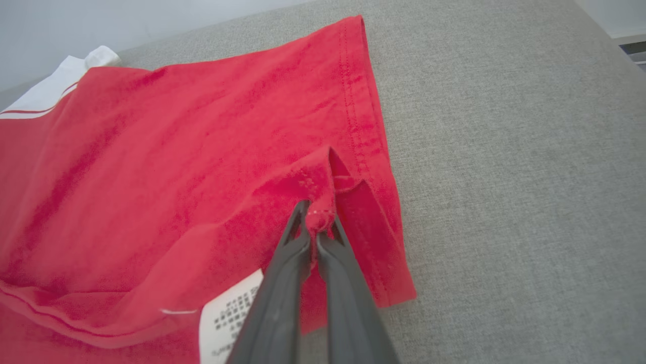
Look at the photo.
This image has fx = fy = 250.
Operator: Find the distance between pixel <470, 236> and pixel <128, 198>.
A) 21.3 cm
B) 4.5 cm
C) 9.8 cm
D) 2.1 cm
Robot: A)
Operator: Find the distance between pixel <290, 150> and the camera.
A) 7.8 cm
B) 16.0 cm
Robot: B)
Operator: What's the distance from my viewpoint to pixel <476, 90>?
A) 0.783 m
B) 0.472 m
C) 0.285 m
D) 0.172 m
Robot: D)
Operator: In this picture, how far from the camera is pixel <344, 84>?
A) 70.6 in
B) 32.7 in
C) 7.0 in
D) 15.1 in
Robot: C)
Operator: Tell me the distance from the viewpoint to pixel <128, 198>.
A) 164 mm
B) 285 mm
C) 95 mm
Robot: A)
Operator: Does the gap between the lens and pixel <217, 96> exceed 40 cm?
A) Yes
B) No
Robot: B)
